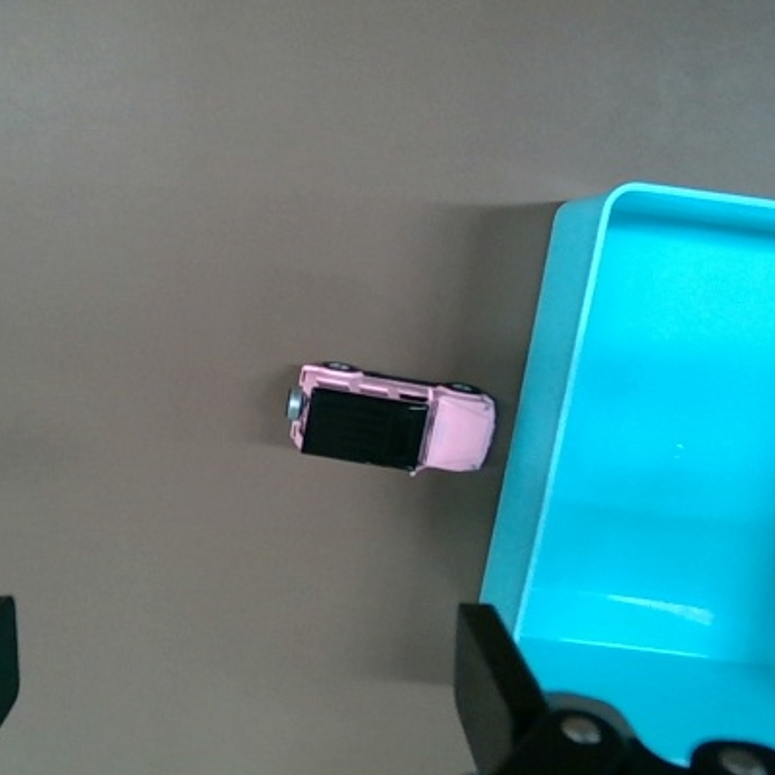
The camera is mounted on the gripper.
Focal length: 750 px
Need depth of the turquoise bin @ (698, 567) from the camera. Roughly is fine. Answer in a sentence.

The camera is separated from the turquoise bin @ (698, 567) by 51 cm.

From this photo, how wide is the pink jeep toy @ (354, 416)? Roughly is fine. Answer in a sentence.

The breadth of the pink jeep toy @ (354, 416) is about 5 cm.

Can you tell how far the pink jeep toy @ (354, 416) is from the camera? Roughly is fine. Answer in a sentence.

Seen from the camera, the pink jeep toy @ (354, 416) lies at a depth of 45 cm.

